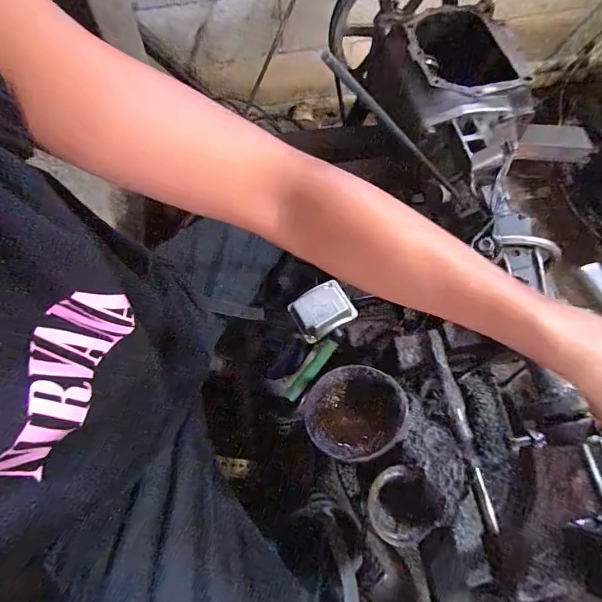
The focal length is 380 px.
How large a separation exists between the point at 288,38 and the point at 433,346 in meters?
1.427

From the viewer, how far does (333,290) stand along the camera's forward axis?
0.566 m

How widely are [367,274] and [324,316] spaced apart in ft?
0.882

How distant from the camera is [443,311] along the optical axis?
283mm

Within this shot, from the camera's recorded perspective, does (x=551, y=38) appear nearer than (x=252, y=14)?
No

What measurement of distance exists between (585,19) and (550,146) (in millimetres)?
1363

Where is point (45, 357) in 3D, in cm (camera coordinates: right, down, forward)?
(-17.4, 3.8, 25.6)

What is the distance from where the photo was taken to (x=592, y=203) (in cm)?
149.2

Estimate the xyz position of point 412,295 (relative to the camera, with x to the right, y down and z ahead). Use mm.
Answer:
(84, -4, 283)

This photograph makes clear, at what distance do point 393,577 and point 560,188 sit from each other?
1.565 metres

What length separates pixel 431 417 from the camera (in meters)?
0.459

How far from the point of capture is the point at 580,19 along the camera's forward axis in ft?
5.028

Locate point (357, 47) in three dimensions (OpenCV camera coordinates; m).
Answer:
(0.110, -0.492, 0.732)

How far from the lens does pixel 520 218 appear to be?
458 millimetres

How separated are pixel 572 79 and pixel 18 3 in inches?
83.09

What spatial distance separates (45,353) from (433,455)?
40.4 centimetres

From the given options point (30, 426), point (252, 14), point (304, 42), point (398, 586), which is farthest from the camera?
point (304, 42)

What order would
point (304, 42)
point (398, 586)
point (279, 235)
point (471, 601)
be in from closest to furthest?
point (279, 235)
point (471, 601)
point (398, 586)
point (304, 42)

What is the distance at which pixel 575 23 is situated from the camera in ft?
5.085

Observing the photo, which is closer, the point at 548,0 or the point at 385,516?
the point at 385,516

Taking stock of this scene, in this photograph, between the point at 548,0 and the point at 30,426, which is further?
the point at 548,0

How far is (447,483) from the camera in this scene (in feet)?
1.396

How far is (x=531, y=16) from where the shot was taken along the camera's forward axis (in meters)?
1.506
